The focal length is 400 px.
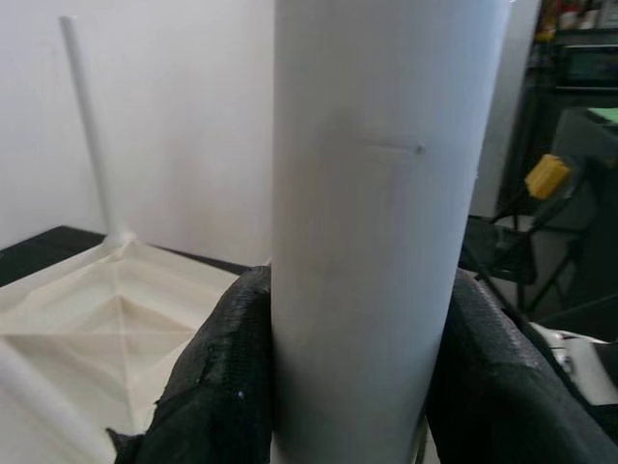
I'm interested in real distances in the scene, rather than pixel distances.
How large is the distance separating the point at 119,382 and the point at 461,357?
0.412 metres

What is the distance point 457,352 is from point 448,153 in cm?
3.1

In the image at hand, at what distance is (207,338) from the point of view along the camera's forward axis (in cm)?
6.4

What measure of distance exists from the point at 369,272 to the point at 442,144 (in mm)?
21

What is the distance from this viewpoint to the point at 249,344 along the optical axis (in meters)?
0.064

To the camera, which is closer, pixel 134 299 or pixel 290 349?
pixel 290 349

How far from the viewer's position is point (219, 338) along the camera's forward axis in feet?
0.208

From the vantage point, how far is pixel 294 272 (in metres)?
0.062

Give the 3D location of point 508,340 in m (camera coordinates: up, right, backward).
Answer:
(-0.017, 0.030, -0.060)

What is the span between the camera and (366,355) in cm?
6.1

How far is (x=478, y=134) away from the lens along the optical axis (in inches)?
2.27

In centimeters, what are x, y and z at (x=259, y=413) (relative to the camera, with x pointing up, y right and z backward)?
(-2.8, -0.8, -6.1)

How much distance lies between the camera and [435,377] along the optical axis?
68 millimetres

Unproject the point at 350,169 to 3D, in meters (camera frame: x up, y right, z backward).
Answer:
(0.009, 0.005, -0.055)

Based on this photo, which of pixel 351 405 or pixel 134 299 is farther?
pixel 134 299

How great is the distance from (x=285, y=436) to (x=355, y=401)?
0.018 meters

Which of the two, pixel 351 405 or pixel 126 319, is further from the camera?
pixel 126 319

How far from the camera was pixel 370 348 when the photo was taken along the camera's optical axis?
0.061 meters

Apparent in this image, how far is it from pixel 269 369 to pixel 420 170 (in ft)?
0.135

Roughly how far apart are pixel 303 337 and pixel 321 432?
0.061 ft

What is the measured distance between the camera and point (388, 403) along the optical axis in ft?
0.215
